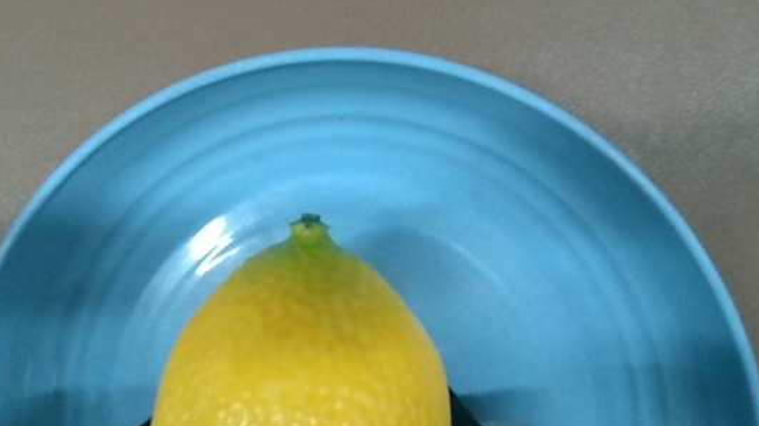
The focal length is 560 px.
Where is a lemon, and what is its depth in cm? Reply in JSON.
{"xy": [300, 387], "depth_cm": 9.3}
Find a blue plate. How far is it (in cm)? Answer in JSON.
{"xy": [584, 264], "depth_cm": 13.9}
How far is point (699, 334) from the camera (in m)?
0.128
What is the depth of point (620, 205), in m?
0.130
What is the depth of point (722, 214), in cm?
14.8
